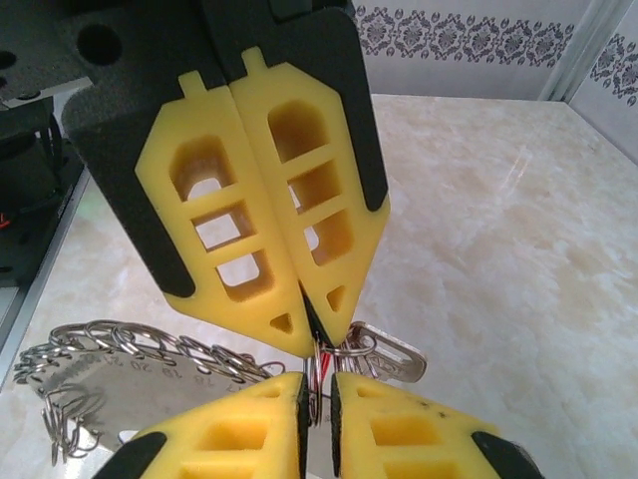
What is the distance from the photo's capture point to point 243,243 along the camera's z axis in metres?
0.08

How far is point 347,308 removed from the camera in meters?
0.09

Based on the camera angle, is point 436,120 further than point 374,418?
Yes

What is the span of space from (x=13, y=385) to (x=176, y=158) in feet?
0.92

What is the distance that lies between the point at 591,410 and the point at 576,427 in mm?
22

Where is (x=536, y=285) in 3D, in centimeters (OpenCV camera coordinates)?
(20.7, 4.0, 37.1)

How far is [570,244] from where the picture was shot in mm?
416

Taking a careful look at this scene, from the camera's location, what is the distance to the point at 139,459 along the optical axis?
59 mm

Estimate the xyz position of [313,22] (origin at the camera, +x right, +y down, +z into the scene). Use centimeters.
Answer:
(-0.1, -3.9, 6.9)

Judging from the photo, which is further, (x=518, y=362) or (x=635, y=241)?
(x=635, y=241)

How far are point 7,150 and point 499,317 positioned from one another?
1.415ft

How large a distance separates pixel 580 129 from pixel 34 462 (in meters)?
0.76

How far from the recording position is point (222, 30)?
2.49 inches

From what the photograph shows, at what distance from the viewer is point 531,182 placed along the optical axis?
490 mm

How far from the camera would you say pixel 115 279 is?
12.71 inches

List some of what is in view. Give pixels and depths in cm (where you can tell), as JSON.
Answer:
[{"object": "silvery key", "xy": [391, 357]}, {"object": "flat metal tag", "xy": [150, 384], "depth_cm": 11.9}]

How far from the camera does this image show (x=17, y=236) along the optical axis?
1.093 ft

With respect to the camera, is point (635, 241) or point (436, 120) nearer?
point (635, 241)
